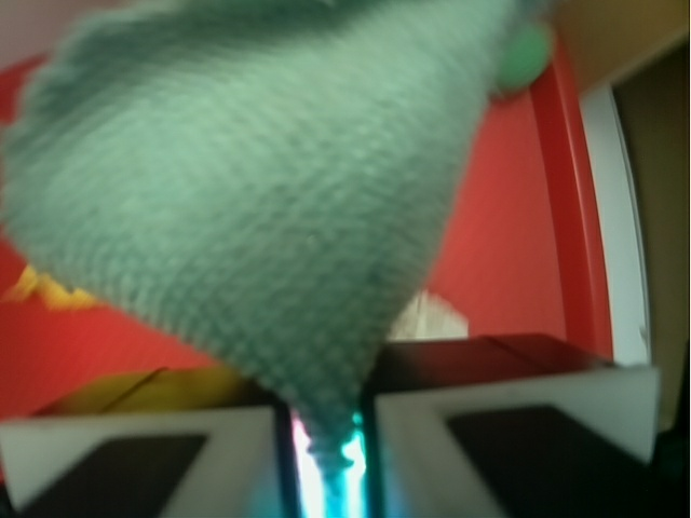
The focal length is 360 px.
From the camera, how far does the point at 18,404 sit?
21.1cm

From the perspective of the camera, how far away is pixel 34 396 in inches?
8.30

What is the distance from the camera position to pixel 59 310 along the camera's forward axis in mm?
210

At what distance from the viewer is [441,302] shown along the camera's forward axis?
0.202 meters
